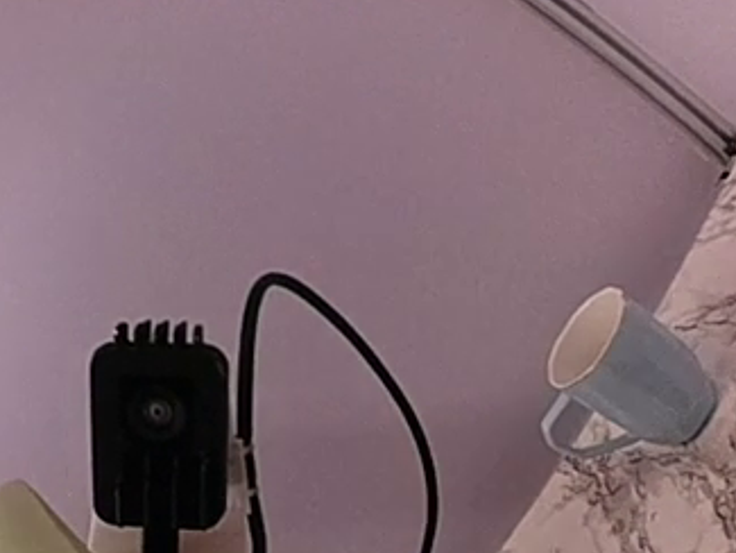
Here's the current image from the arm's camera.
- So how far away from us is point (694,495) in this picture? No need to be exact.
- 0.50 m
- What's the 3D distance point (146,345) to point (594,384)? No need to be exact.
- 0.38 m
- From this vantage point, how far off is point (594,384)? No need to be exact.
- 0.51 m
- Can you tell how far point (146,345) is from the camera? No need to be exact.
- 0.19 m
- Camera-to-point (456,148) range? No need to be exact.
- 0.75 m
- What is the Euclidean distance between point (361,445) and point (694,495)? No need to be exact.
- 0.33 m
